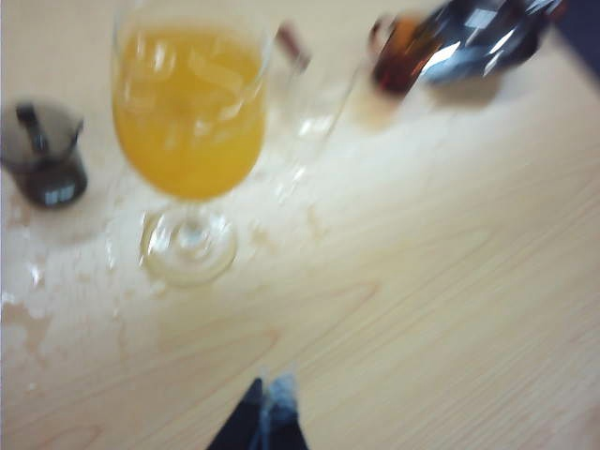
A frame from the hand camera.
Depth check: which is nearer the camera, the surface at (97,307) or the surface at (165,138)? the surface at (165,138)
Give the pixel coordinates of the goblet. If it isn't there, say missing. (187,122)
